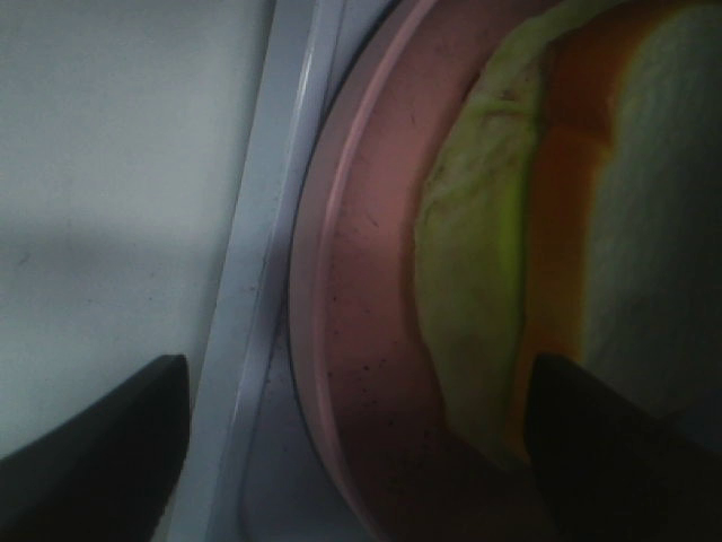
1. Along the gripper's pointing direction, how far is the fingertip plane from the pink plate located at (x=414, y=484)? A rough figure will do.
4 centimeters.
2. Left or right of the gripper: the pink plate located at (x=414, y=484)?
Right.
